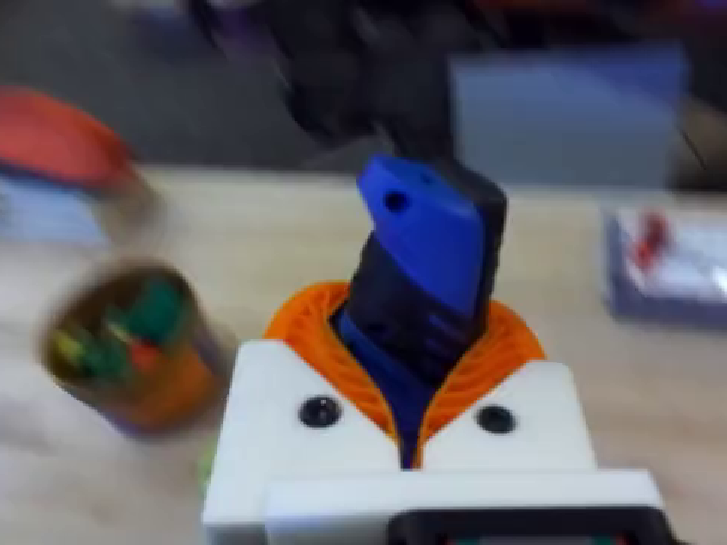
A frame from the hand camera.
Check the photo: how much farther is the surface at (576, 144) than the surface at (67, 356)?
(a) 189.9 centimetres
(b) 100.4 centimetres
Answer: b
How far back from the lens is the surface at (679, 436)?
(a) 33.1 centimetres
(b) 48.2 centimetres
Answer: b
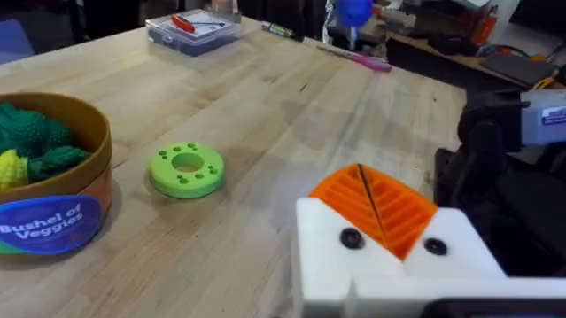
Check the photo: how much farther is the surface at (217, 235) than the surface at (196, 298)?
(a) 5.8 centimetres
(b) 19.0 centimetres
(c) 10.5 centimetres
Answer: a
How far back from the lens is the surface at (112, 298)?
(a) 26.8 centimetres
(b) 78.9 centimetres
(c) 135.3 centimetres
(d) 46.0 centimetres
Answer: a
